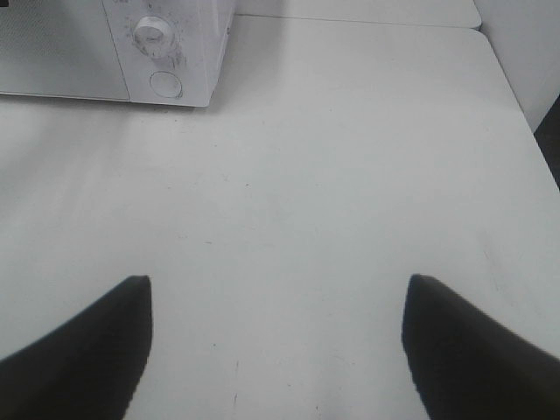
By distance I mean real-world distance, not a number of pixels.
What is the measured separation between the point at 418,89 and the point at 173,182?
34.5 cm

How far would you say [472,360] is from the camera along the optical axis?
8.6 cm

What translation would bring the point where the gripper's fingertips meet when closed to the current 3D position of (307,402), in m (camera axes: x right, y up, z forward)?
(0.021, -0.127, 0.212)

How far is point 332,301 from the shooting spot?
1.263 ft

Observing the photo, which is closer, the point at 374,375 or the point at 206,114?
the point at 374,375

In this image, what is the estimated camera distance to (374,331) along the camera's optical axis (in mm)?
370

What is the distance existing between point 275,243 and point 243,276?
45mm

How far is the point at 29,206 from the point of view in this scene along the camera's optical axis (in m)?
0.437

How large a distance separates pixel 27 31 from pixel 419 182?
441mm

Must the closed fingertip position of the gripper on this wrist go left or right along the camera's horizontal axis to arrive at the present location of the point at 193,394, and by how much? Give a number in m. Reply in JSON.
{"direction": "left", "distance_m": 0.065}

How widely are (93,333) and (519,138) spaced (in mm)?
561

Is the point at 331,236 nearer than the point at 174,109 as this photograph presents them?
Yes

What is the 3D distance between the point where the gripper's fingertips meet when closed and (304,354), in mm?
255

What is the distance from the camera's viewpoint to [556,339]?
373 mm

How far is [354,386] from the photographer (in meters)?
0.341

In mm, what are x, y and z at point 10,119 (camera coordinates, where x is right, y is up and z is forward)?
(-313, 86, 515)

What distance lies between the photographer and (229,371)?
0.344 meters

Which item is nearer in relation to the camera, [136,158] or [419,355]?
[419,355]

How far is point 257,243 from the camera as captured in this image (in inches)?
16.50

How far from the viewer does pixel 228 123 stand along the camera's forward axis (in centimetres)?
52.6

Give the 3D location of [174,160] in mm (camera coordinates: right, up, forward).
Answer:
(-116, 36, 484)

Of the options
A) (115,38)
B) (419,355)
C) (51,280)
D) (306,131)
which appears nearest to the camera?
(419,355)

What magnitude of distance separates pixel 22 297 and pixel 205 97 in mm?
273

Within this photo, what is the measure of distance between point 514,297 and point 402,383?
0.453 ft

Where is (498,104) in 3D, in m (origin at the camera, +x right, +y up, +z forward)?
(0.285, 0.115, 0.574)

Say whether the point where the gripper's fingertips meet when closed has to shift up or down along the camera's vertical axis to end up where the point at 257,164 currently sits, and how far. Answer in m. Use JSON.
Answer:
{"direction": "up", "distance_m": 0.063}

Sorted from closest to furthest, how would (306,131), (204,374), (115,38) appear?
1. (204,374)
2. (115,38)
3. (306,131)
